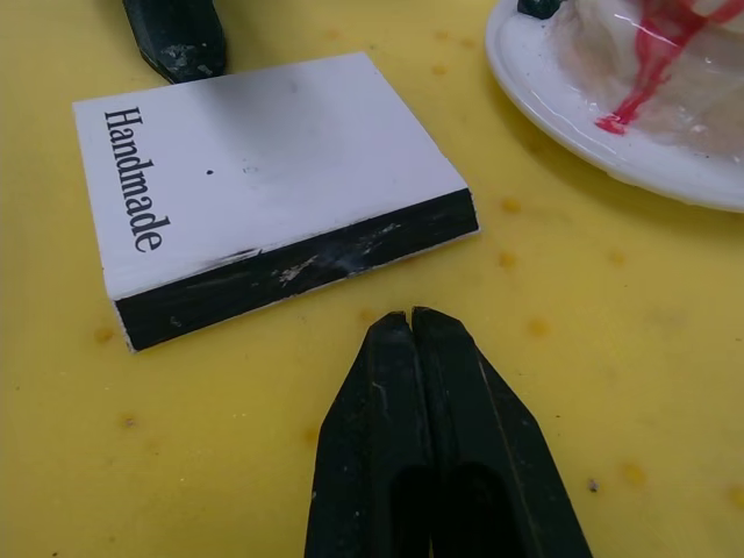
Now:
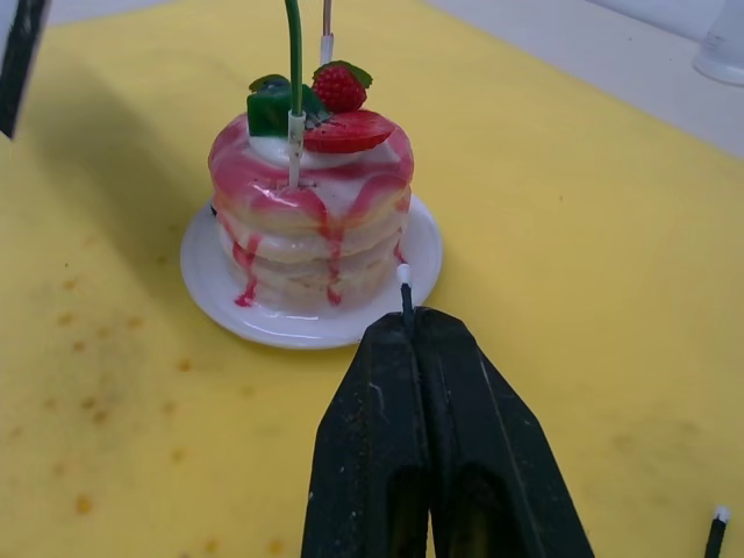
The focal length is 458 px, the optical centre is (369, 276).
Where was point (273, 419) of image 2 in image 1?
[667, 302]
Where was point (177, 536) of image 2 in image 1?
[572, 450]
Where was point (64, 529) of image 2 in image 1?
hidden
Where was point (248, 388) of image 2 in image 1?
[614, 253]
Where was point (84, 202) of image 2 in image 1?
out of view
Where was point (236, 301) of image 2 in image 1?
[598, 124]
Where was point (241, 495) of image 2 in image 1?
[657, 407]
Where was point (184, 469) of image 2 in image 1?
[555, 349]
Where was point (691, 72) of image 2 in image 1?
out of view
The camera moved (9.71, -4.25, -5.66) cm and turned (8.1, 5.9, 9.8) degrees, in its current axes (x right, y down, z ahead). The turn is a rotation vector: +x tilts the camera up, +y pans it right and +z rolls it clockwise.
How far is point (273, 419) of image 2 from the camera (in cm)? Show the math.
Same point in image 1: (667, 302)
Lens distortion: small
Corrected for the turn = (667, 302) rotated by (-8.1, -5.9, -9.8) degrees = (612, 319)
Disparity in x = 612 - 273 = 339 px
Pixels from centre = 612 - 369 = 243 px
Depth = (focal length × move right - pixels from centre × move ahead) / disparity = (458 × 9.71 - 243 × (-5.66)) / 339 = (4447.18 - (-1375.38)) / 339 = 5822.56 / 339 = 17.2 cm
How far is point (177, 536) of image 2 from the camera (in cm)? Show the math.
Same point in image 1: (572, 450)
Lens distortion: small
Corrected for the turn = (572, 450) rotated by (-8.1, -5.9, -9.8) degrees = (560, 484)
Disparity in x = 560 - 177 = 383 px
Pixels from centre = 560 - 369 = 191 px
Depth = (focal length × move right - pixels from centre × move ahead) / disparity = (458 × 9.71 - 191 × (-5.66)) / 383 = (4447.18 - (-1081.06)) / 383 = 5528.24 / 383 = 14.4 cm
